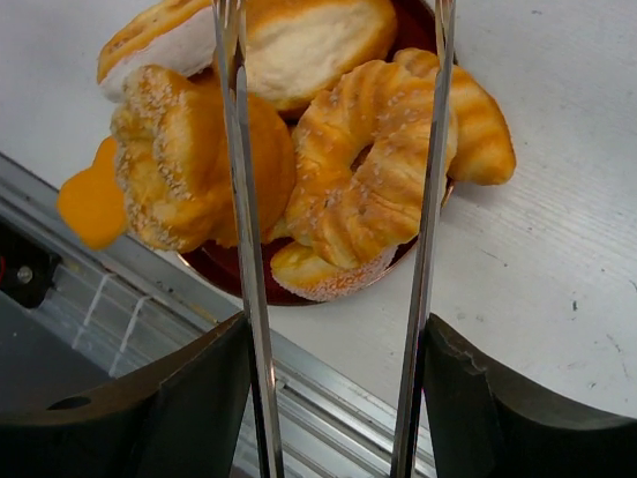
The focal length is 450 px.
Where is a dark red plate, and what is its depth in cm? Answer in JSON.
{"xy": [214, 262], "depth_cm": 42.6}
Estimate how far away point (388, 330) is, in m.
0.396
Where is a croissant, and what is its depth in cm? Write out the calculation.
Pixel: (347, 214)
Edges: (347, 268), (369, 63)
Size in the image = √((369 − 347)² + (268 − 63)²) = 206 px
Actual size ≈ 13.8 cm
Depth = focal length × actual size / size in the image = 450 × 13.8 / 206 = 30.1 cm
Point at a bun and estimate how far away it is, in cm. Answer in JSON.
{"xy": [308, 32], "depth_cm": 31.3}
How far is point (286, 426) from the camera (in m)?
0.428
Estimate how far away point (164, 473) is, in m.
0.080
